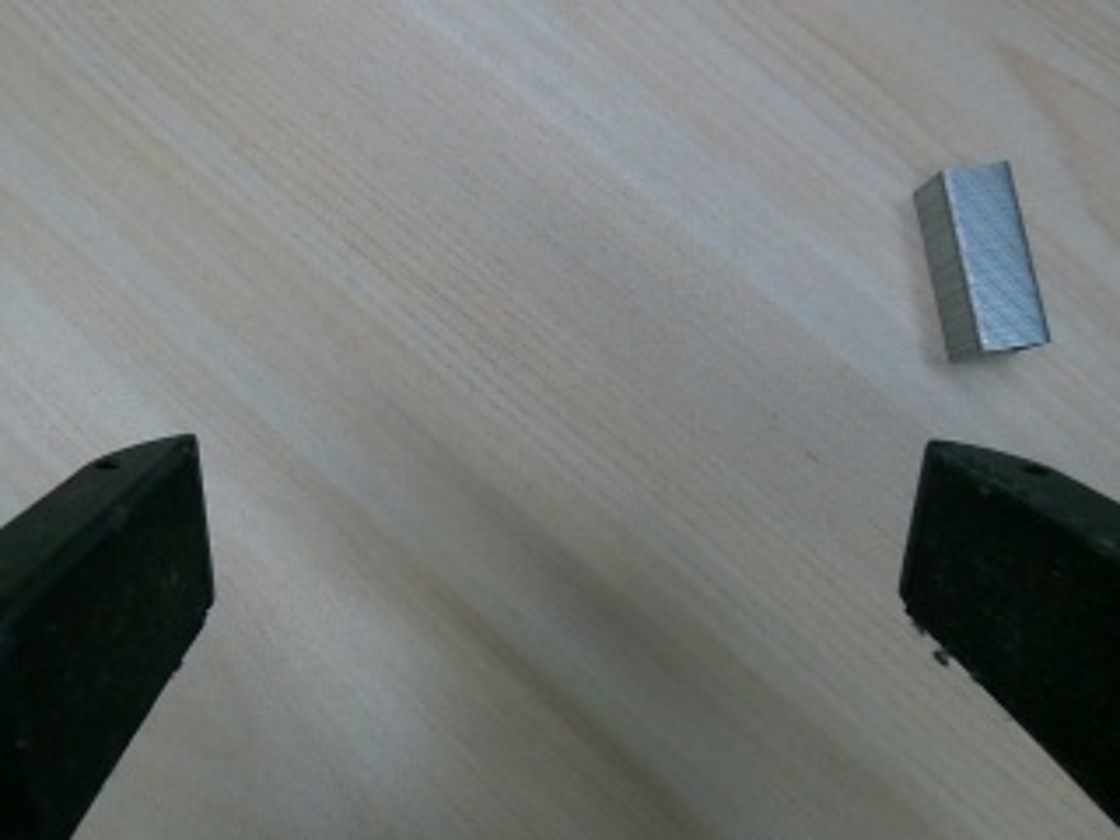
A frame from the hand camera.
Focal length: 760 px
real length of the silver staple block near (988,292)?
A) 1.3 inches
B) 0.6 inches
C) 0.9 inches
A
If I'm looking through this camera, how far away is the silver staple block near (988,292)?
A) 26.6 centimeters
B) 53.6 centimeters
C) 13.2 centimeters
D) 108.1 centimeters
C
